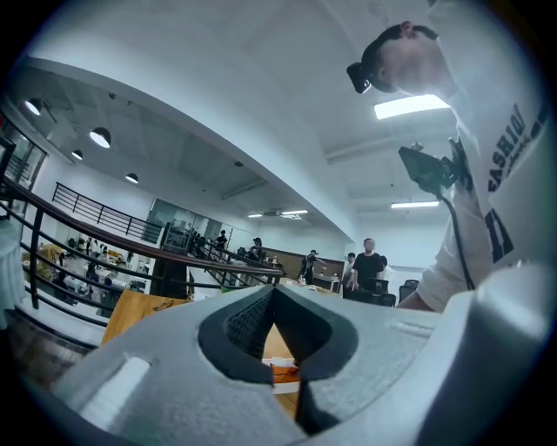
From the viewpoint of this photo, the spot at (326, 270) is 15.8 ft away.
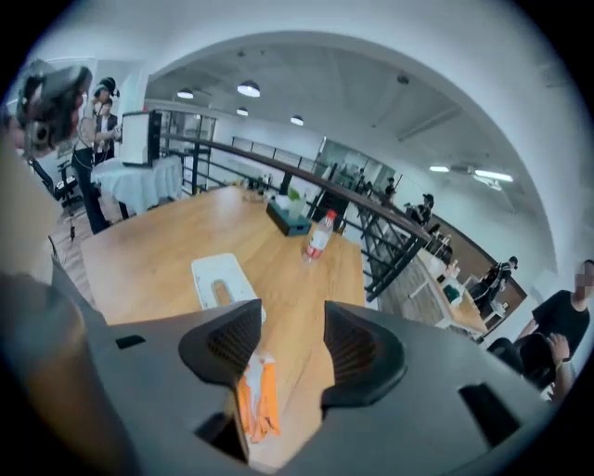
From the viewpoint of this photo, the spot at (380, 128) is 14.3 ft away.
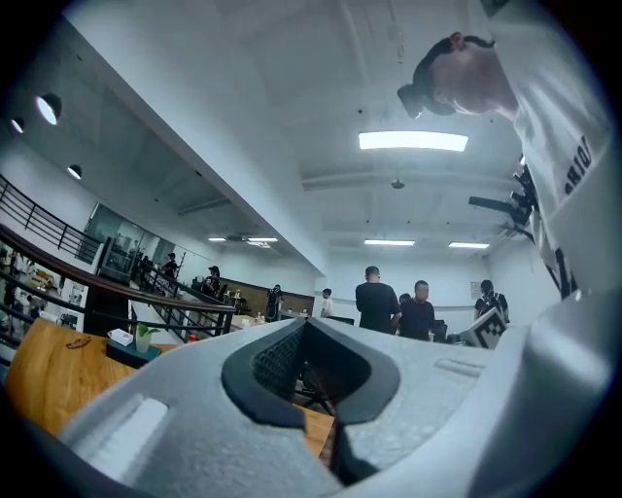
From the viewpoint of this photo, the spot at (248, 135) is 4.9 ft away.
